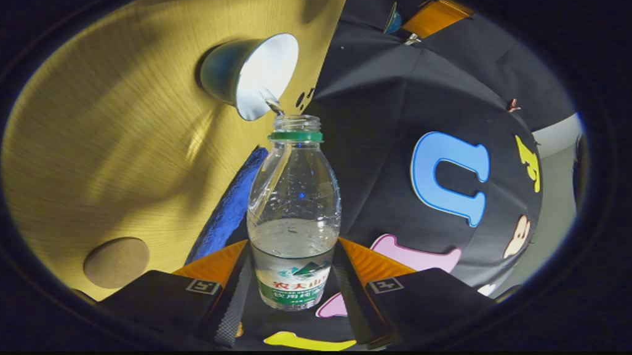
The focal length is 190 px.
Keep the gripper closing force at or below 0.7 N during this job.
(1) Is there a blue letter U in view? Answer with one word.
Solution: Yes
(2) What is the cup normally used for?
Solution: It is normally used for holding and drinking liquids.
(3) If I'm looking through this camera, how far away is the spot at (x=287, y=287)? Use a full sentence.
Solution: From where the picture was taken, the spot at (x=287, y=287) is about 11.2 centimetres away.
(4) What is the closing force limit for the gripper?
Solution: 0.7 N
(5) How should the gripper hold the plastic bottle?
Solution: Hold it upright with a gentle grip so the thin plastic doesn't get squeezed and spill.
